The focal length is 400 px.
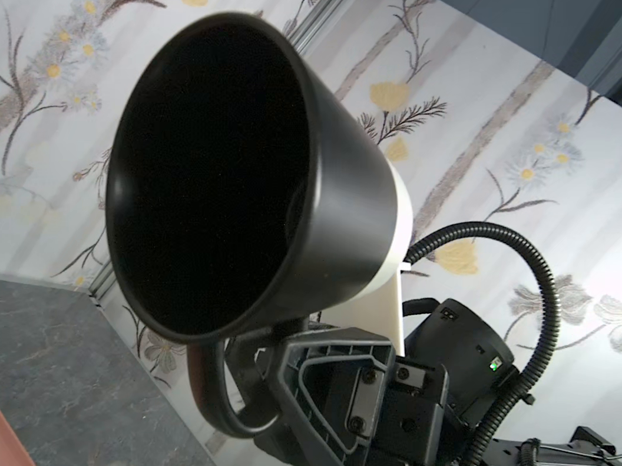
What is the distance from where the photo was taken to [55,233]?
0.706m

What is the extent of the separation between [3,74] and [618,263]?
997 mm

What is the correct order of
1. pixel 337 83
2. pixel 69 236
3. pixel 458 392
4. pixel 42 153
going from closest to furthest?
pixel 458 392 → pixel 42 153 → pixel 69 236 → pixel 337 83

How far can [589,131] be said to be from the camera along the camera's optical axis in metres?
0.801

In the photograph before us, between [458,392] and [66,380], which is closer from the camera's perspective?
[458,392]

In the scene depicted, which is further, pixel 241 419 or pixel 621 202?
pixel 621 202

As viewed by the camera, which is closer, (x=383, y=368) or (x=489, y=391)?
(x=383, y=368)

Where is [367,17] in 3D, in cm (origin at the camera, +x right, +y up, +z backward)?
(11.6, 44.1, -93.2)

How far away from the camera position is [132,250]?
125 mm

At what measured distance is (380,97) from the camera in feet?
2.895

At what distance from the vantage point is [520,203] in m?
0.792

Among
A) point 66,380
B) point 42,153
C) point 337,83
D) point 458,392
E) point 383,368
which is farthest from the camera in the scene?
point 337,83

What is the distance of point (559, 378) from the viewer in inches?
28.29

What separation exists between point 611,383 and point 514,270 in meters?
0.220

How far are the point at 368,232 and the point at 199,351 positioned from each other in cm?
6.1

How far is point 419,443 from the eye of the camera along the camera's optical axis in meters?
0.185

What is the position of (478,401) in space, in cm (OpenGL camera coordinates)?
(10.3, -9.9, -25.6)

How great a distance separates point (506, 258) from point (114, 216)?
2.538ft

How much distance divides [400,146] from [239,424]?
783 millimetres

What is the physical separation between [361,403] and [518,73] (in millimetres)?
839

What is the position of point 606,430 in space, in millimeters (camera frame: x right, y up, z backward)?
(475, -306, -692)

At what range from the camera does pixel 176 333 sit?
107mm

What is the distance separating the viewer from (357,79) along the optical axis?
0.901m
